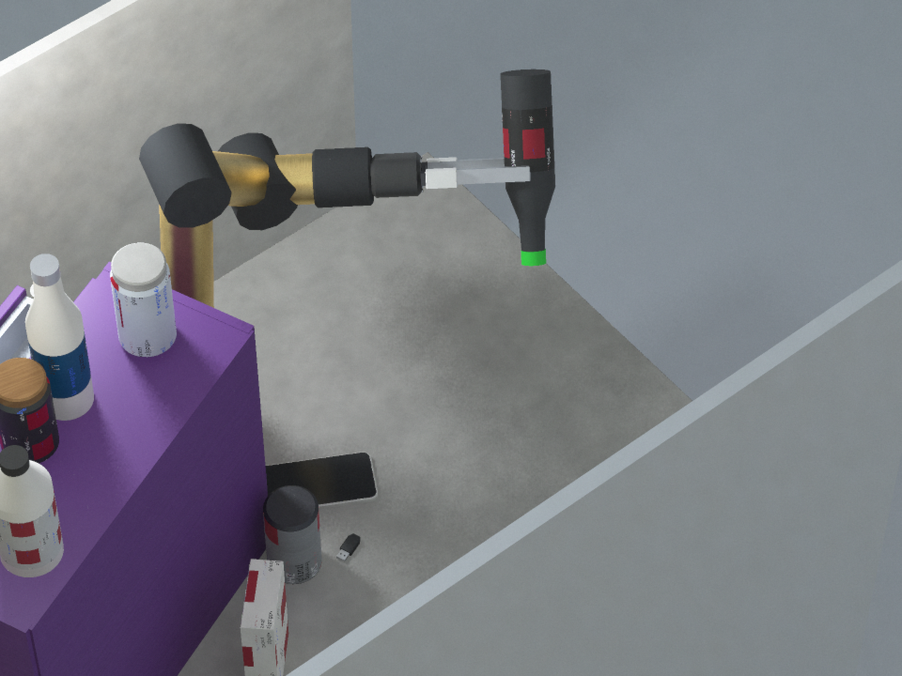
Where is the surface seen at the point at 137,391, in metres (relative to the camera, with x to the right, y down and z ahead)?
(-0.342, 0.058, 3.302)

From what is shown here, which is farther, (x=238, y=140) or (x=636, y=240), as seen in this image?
(x=636, y=240)

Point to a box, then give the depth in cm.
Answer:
[264, 620], 343.1 cm

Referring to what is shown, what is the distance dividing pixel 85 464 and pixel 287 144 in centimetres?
102.3

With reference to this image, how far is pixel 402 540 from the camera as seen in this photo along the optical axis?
3.687 meters

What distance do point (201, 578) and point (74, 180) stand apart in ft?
2.142

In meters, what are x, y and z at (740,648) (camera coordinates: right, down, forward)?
(0.340, 0.364, 3.547)

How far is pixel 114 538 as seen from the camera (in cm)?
321.9

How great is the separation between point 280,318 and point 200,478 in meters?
0.549

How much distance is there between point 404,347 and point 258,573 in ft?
1.644

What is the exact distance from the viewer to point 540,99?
3.566m

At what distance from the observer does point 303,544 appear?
358.1 centimetres

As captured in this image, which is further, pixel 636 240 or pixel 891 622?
pixel 636 240

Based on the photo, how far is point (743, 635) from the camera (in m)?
3.526

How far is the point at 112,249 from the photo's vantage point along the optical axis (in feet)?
13.312

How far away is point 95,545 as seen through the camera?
10.430ft

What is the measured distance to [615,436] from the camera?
3784 millimetres

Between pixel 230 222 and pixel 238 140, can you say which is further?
pixel 230 222
